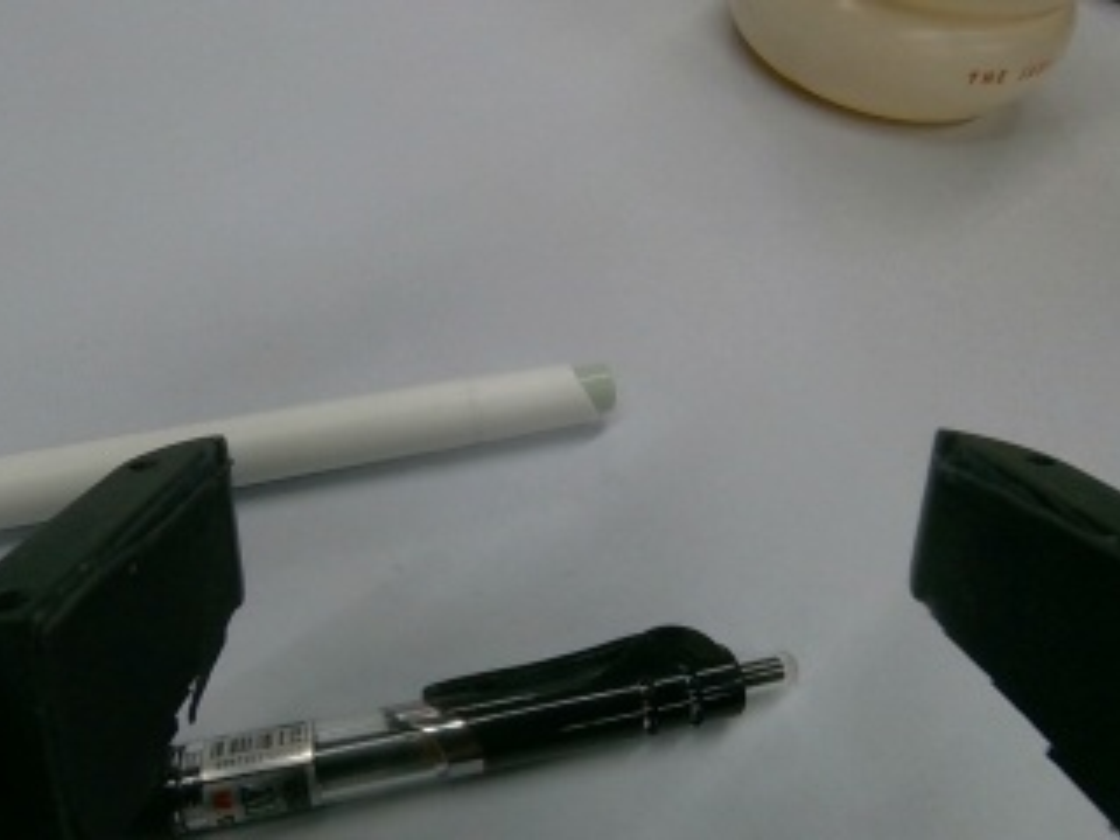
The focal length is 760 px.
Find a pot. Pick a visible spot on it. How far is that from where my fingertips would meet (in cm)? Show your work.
Where the fingertips would meet: pixel (562, 470), depth ≈ 11.4 cm
Pot: pixel (904, 54), depth ≈ 20.5 cm
Ahead = object depth - fingertip depth = 20.5 - 11.4 = 9.1 cm
Right of the fingertips ≈ 10.1 cm
Down from the fingertips ≈ -10.7 cm
Distance = √(ahead² + right² + down²) = √(9.1² + 10.1² + (-10.7)²) = 17.3 cm
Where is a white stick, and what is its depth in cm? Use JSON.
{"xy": [313, 439], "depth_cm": 14.0}
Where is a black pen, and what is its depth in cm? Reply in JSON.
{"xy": [491, 726], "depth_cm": 11.5}
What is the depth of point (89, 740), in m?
0.06
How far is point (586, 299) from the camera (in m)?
0.18
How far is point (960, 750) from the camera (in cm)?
12.7
